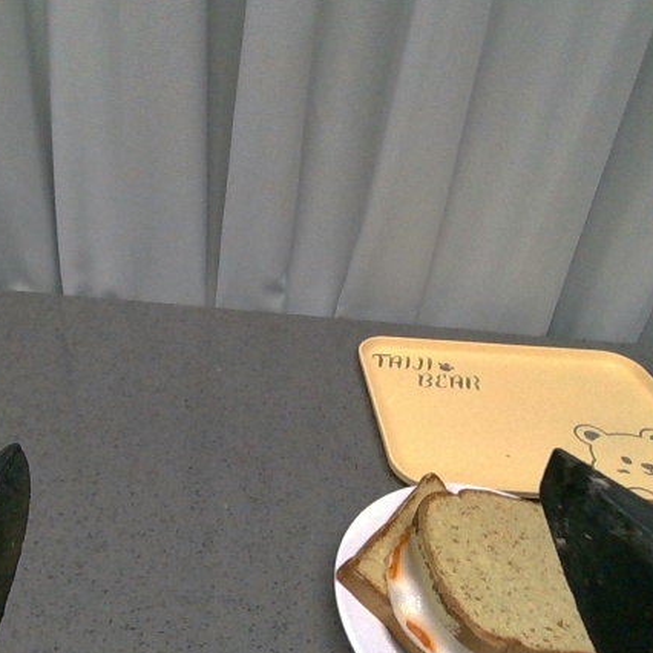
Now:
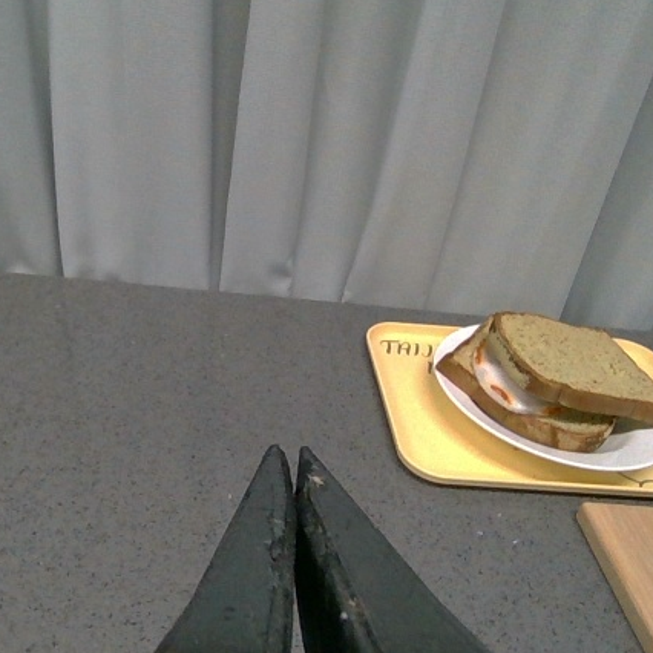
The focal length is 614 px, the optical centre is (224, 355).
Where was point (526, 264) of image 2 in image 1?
[514, 279]
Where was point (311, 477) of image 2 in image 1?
on the gripper
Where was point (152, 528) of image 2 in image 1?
[150, 536]
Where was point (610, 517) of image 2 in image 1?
hidden
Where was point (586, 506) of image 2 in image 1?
hidden
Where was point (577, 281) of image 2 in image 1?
[563, 295]
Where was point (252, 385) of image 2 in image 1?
[247, 398]
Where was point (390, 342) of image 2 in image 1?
[381, 356]
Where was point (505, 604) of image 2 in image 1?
hidden
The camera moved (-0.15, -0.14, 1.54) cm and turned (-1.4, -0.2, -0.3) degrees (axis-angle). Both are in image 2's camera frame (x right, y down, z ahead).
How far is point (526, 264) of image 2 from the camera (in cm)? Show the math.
In image 1: (514, 279)
Lens distortion: small
Corrected for the turn = (514, 279) rotated by (1.4, 0.2, 0.3) degrees = (518, 265)
Disparity in x = 518 - 526 = -8 px, too small to triangulate
Depth by eye: about 66.7 cm
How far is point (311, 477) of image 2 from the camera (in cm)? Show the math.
In image 1: it moves with the camera, so can't triangulate
Depth by eye: about 8.9 cm
